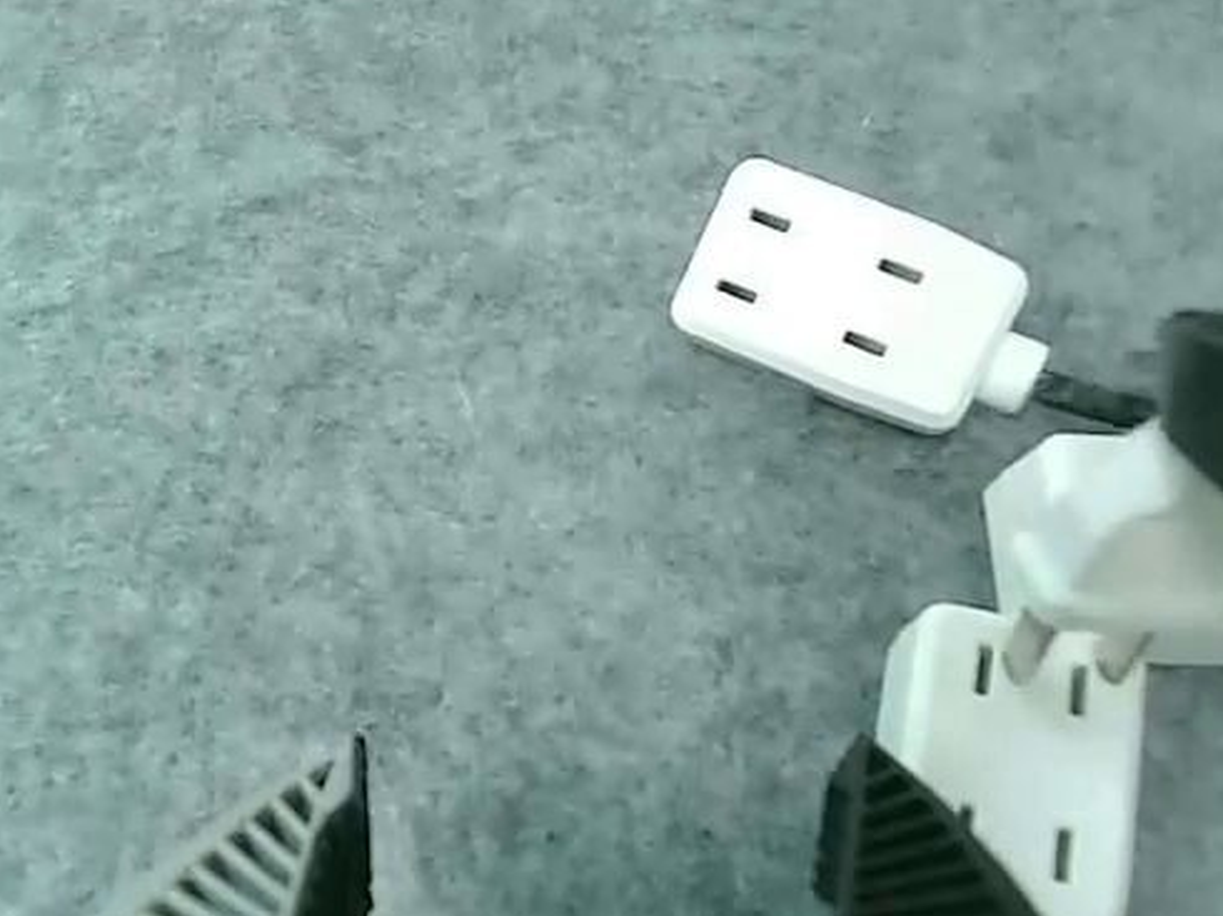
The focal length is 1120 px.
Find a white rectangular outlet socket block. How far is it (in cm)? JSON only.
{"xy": [824, 285], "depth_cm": 17.8}
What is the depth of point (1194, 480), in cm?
12.1
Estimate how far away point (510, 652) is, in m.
0.179
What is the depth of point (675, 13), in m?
0.239
